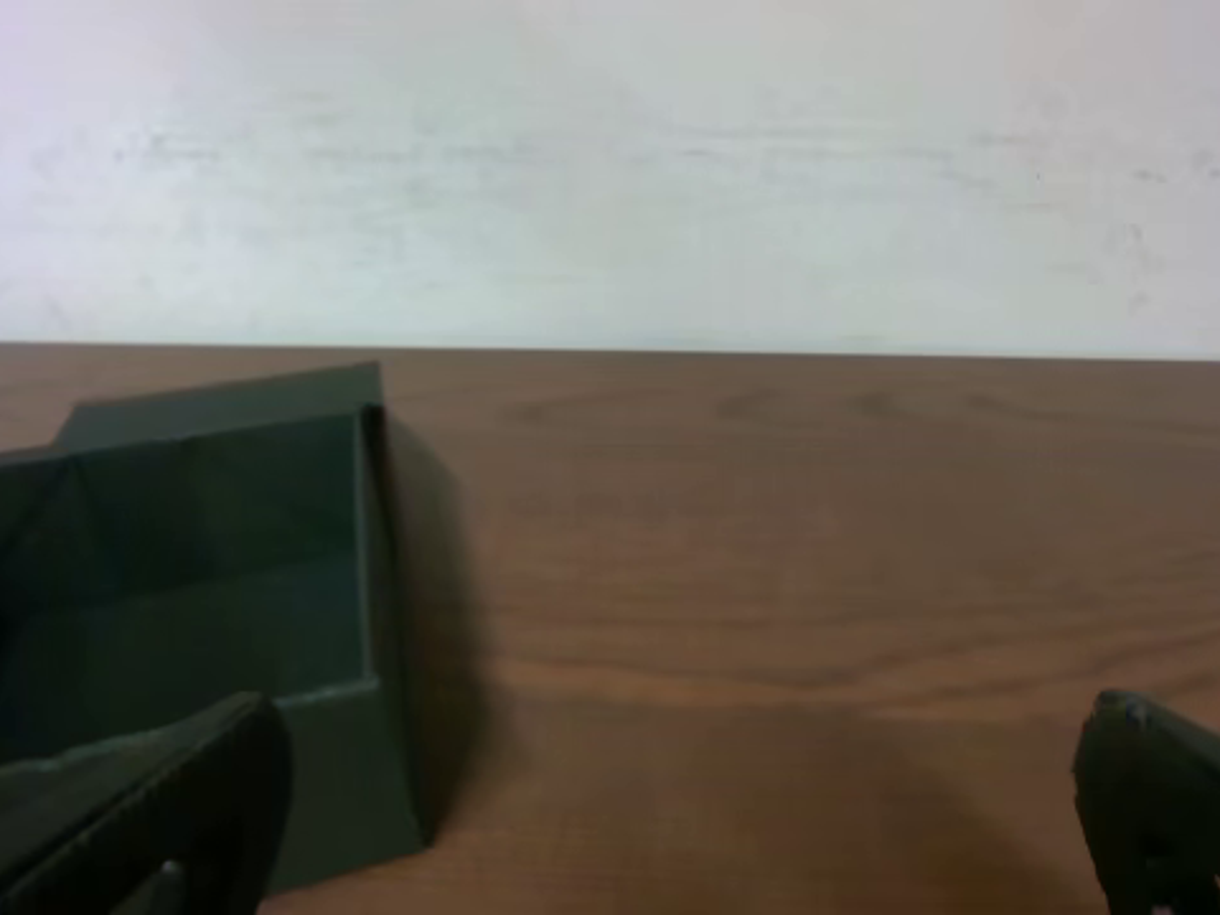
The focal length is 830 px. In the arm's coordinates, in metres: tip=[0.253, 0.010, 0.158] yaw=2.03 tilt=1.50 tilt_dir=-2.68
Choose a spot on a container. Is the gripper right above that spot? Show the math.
Container: pixel (174, 585)
Where the gripper would land: below the picture
Gap right in the picture ≈ -0.236 m
Gap up in the picture ≈ 0.235 m
Picture right, in the arm's axes = (cos(yaw), sin(yaw)) = (cos(2.03), sin(2.03)) = (-0.443, 0.896)
Picture up, in the arm's axes = (-sin(yaw), cos(yaw)) = (-0.896, -0.443)
Move = gap right × picture right + gap up × picture up = -0.236 × (-0.443, 0.896) + 0.235 × (-0.896, -0.443) = (-0.106, -0.316) m
Goal = tip + move = (0.253, 0.010) + (-0.106, -0.316) = (0.147, -0.306) m
Length of the move = √((-0.106)² + (-0.316)²) = 0.333 m
Lined up (within 0.02 m)? 0.333 ≥ 0.02, so no
